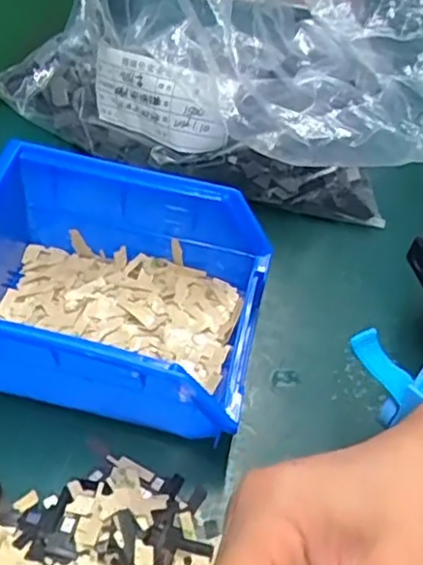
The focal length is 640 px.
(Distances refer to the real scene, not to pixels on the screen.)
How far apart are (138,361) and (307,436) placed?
10.9cm

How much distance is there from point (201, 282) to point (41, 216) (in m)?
0.093

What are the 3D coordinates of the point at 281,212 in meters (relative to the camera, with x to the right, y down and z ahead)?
(0.044, -0.044, 0.401)

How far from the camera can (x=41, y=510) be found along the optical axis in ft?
0.905

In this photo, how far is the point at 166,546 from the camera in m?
0.269

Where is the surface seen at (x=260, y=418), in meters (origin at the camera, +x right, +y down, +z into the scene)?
(0.024, 0.065, 0.317)

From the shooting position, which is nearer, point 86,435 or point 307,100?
point 86,435

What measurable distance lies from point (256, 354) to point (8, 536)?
0.141 m

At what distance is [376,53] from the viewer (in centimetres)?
39.4

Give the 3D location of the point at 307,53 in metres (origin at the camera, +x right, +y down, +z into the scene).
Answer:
(0.056, -0.133, 0.363)

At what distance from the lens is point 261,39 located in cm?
35.7

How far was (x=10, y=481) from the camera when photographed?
285mm

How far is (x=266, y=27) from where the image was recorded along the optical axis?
1.141ft

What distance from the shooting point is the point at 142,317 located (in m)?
0.325

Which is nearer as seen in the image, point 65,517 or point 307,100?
point 65,517

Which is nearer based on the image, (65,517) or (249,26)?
(65,517)

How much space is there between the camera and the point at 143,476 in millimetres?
292

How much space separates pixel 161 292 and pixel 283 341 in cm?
7.0

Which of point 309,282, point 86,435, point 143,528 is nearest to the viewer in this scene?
point 143,528

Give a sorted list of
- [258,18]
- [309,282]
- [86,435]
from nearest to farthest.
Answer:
[86,435], [258,18], [309,282]

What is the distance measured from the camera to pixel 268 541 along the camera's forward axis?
0.174 meters

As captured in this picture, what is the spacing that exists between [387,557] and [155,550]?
119mm
